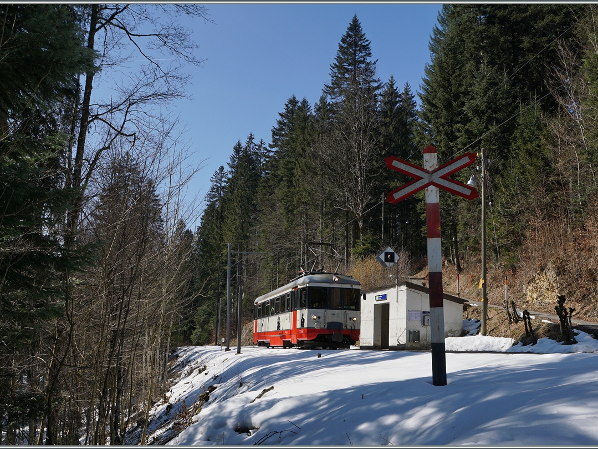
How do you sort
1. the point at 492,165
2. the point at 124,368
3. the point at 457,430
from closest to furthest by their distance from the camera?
1. the point at 457,430
2. the point at 124,368
3. the point at 492,165

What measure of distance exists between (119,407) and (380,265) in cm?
2107

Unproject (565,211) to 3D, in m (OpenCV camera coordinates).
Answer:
(14.52, -0.70, 26.32)

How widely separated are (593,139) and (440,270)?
895 inches

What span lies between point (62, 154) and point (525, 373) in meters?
8.55

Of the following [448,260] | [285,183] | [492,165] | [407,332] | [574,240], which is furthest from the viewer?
[285,183]

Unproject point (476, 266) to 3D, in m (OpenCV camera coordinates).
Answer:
(12.66, 3.00, 34.57)

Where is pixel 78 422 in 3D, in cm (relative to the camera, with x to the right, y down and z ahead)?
(-477, 427, 1071)

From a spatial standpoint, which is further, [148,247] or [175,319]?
[175,319]

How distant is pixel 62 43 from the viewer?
5.93 metres

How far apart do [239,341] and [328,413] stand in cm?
1412

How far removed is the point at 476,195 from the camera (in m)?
5.69

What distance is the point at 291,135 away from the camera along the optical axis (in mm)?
54725

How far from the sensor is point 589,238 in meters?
22.2

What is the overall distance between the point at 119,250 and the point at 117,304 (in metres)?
1.13

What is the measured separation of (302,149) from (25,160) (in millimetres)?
43282

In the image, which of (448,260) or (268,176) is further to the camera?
(268,176)

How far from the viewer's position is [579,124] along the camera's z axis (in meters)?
25.6

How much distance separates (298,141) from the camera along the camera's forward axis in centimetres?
5073

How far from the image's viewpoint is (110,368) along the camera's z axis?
8.83m

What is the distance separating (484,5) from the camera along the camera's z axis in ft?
125

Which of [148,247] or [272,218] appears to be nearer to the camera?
[148,247]

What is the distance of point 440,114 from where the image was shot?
38.0 m
